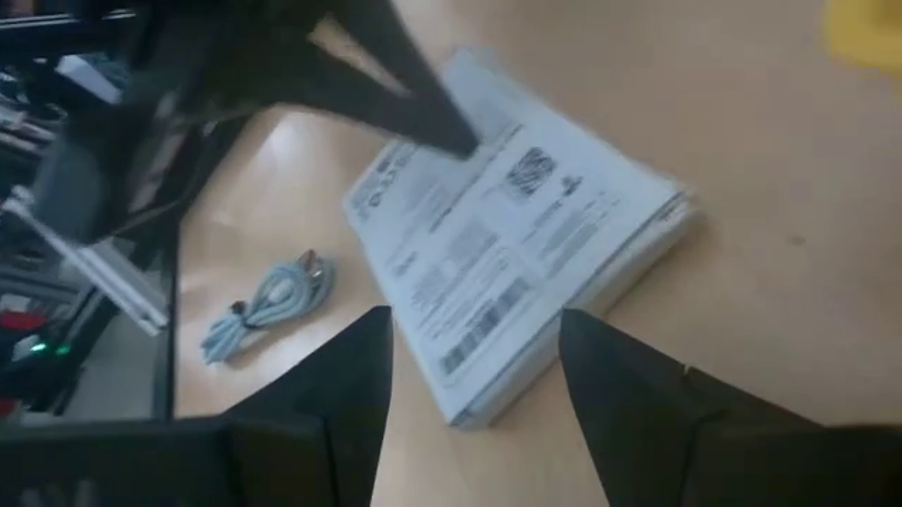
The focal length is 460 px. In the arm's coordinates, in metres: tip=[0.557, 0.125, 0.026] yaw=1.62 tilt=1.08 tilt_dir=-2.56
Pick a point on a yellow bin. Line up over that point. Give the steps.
Yellow bin: at (853, 26)
Where the gripper would land: (524, 345)
Offset right in the image ≈ 0.075 m
Offset up in the image ≈ 0.012 m
Image right, in the arm's axes = (cos(yaw), sin(yaw)) = (cos(1.62), sin(1.62)) = (-0.049, 0.999)
Image up, in the arm's axes = (-sin(yaw), cos(yaw)) = (-0.999, -0.049)
Move = offset right * image right + offset up * image up = 0.075 * (-0.049, 0.999) + 0.012 * (-0.999, -0.049) = (-0.016, 0.074) m
New position = tip + move = (0.557, 0.125) + (-0.016, 0.074) = (0.541, 0.199) m
Length of the move = sqrt((-0.016)^2 + 0.074^2) = 0.076 m
Lined up before the move (within 0.02 m)? 0.076 >= 0.02, so no
